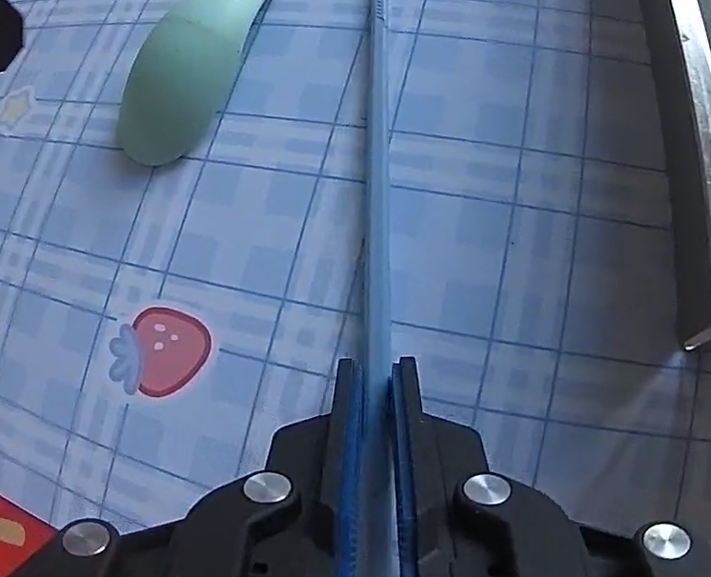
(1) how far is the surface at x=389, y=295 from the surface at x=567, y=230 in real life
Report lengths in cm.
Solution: 4.6
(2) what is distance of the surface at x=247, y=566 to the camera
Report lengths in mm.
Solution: 66
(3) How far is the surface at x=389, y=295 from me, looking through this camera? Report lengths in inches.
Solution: 5.5
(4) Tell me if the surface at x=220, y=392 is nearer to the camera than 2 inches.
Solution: No.
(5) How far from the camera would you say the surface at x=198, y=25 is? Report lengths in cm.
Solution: 15.2
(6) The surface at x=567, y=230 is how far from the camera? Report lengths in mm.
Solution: 136
